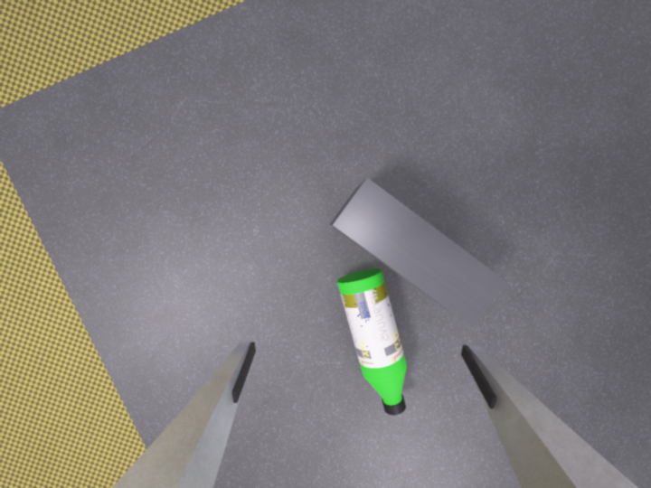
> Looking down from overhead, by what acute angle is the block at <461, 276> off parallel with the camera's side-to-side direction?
36 degrees
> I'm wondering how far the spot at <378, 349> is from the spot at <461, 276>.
5 in
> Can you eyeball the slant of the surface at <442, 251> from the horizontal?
0 degrees
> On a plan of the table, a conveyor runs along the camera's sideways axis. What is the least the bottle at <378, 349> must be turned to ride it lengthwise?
74 degrees
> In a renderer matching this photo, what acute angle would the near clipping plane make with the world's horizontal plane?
4 degrees
